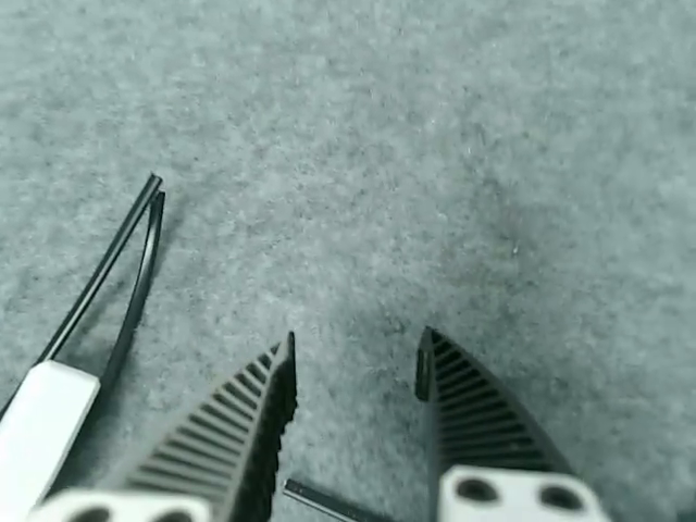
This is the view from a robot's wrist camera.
nearer to lens (the white housing seen at column 38, row 423 / pixel column 172, row 246): The white housing seen at column 38, row 423
depth at pixel column 493, row 359: 6.6 inches
sensor-to-pixel column 521, row 54 distance: 7.7 inches
lens-to-pixel column 58, row 98 distance: 8.2 inches
pixel column 209, row 243 depth (from camera): 7.2 inches
camera depth of pixel column 364, row 151: 7.5 inches
distance camera to pixel column 342, row 482: 6.3 inches
